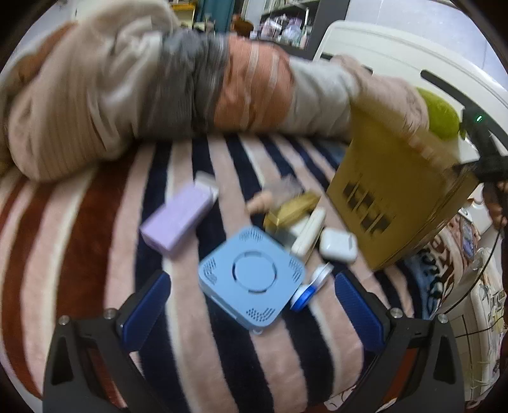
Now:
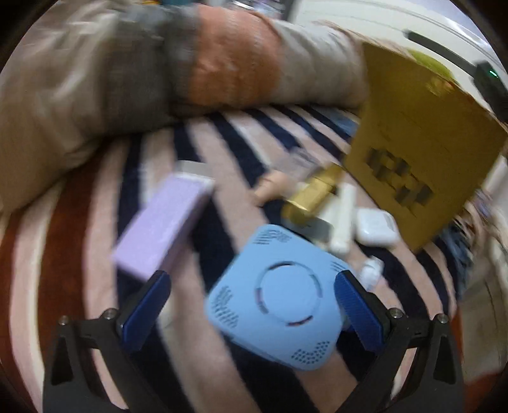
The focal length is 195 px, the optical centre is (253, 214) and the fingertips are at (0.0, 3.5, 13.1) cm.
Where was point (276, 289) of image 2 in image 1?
[245, 268]
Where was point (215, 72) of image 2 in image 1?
[234, 101]
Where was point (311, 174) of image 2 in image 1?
[294, 197]
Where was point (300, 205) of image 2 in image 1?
[276, 217]
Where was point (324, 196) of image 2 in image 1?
[300, 215]
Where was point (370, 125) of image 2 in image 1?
[349, 164]
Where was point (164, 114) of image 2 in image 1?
[189, 129]
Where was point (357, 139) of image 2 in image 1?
[338, 173]
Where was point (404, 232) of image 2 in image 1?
[365, 253]
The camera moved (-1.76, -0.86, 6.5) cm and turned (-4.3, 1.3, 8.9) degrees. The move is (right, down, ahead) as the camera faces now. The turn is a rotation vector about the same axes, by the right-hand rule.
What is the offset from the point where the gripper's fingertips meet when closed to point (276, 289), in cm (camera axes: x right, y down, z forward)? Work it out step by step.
Same point in image 1: (245, 268)
Lens distortion: too large to triangulate
Estimated depth ≈ 10.8 cm
Right of the camera ≈ 1.3 cm
Down from the camera ≈ 4.4 cm
From the fingertips = (right, down, depth) - fingertips = (1.3, 4.4, 10.8) - (0.0, 3.5, 13.1) = (1.3, 0.9, -2.3) cm
If I closed now, would that point be between the fingertips? yes
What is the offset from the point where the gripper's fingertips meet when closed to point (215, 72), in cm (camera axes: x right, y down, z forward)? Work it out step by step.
Same point in image 1: (234, 101)
Lens distortion: too large to triangulate
Estimated depth ≈ 22.7 cm
Right of the camera ≈ -5.7 cm
Down from the camera ≈ -20.9 cm
From the fingertips = (right, down, depth) - fingertips = (-5.7, -20.9, 22.7) - (0.0, 3.5, 13.1) = (-5.7, -24.4, 9.6) cm
If I closed now, would that point be between the fingertips? no
